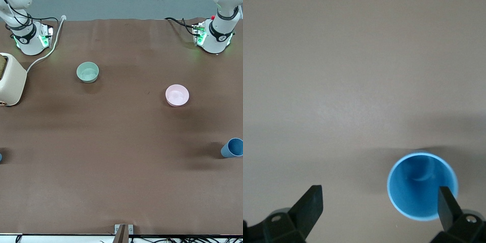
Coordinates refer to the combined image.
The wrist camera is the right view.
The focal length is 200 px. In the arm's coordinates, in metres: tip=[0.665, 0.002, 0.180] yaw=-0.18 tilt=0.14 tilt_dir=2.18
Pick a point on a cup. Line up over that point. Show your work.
Cup: at (422, 186)
Going straight down, the gripper lands at: (390, 174)
Error right in the picture ≈ 0.042 m
Error up in the picture ≈ -0.037 m
Picture right, in the arm's axes = (cos(yaw), sin(yaw)) = (cos(-0.18), sin(-0.18)) = (0.984, -0.179)
Picture up, in the arm's axes = (-sin(yaw), cos(yaw)) = (0.179, 0.984)
Move = error right × picture right + error up × picture up = 0.042 × (0.984, -0.179) + (-0.037) × (0.179, 0.984) = (0.035, -0.044) m
Target = tip + move = (0.665, 0.002) + (0.035, -0.044) = (0.700, -0.042) m
Length of the move = √(0.035² + (-0.044)²) = 0.056 m
Lined up to begin with (within 0.02 m)? 0.056 ≥ 0.02, so no
